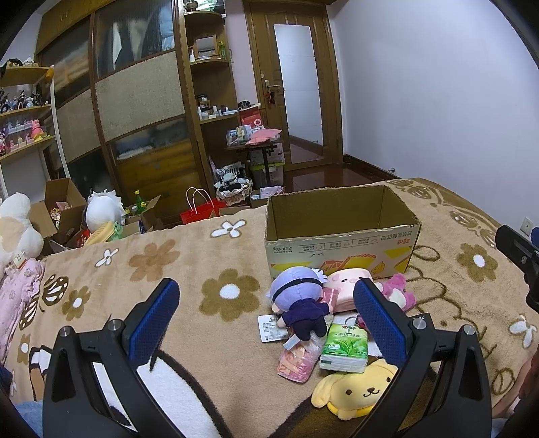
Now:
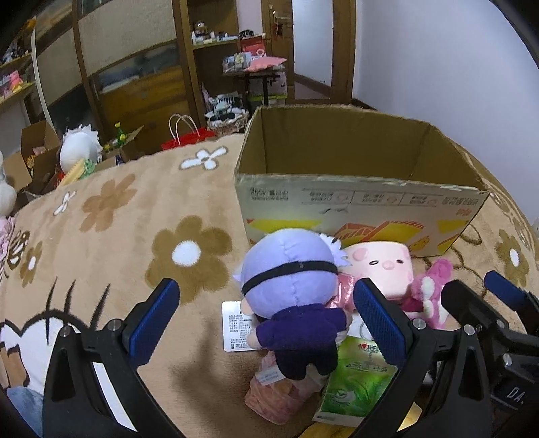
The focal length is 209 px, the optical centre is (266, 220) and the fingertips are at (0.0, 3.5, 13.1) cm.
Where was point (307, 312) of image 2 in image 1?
[306, 302]
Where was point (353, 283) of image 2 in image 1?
[333, 292]
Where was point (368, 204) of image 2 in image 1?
[334, 249]
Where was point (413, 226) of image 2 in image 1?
[367, 257]
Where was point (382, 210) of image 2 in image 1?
[343, 250]
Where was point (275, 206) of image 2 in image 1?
[286, 255]
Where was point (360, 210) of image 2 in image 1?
[330, 253]
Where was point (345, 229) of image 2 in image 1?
[325, 264]
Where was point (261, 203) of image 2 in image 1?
[279, 254]
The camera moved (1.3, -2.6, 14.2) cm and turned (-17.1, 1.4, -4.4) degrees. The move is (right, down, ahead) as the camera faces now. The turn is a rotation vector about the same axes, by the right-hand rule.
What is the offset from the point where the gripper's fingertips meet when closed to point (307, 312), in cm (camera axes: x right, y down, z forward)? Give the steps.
In image 1: (306, 302)
Lens distortion: small
Corrected for the turn = (306, 302) rotated by (17.1, -1.4, 4.4) degrees = (295, 238)
Parallax in y = 238 − 312 = -74 px
Pixels from centre = 238 − 220 = 18 px
Depth = (focal length × move down − pixels from centre × move ahead) ÷ parallax = (209 × (-2.6) − 18 × 14.2) ÷ (-74) = (-543.4 − 255.6) ÷ (-74) = -799 ÷ (-74) = 10.8 cm
Right of the camera ≈ 2.3 cm
Down from the camera ≈ 5.2 cm
From the fingertips = (right, down, depth) − fingertips = (2.3, 5.2, 10.8) − (0.0, 3.5, 13.1) = (2.3, 1.7, -2.3) cm
Between the fingers? maybe
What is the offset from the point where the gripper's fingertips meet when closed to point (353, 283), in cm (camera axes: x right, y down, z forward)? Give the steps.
In image 1: (333, 292)
Lens distortion: too large to triangulate
Estimated depth ≈ 14.7 cm
Right of the camera ≈ 6.7 cm
Down from the camera ≈ 4.9 cm
From the fingertips = (right, down, depth) − fingertips = (6.7, 4.9, 14.7) − (0.0, 3.5, 13.1) = (6.7, 1.4, 1.6) cm
Between the fingers? no
